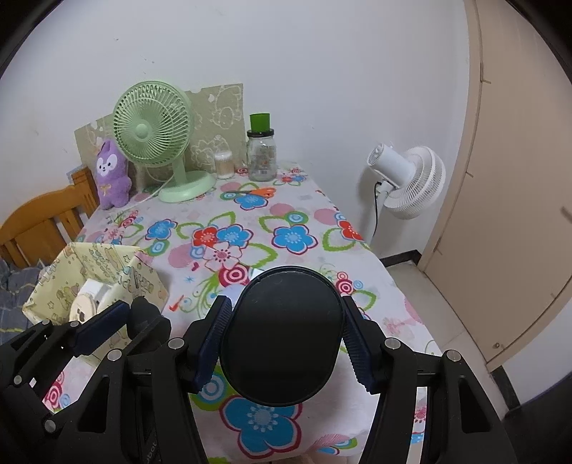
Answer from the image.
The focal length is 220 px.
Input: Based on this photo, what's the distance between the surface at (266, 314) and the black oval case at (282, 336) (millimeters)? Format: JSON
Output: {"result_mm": 14}
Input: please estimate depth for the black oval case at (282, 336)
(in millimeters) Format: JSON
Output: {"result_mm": 97}
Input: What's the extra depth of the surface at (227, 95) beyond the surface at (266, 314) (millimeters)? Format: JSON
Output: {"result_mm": 426}
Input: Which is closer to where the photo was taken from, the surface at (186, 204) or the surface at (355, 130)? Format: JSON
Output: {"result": "surface at (186, 204)"}
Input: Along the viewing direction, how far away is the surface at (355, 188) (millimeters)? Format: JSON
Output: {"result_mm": 854}
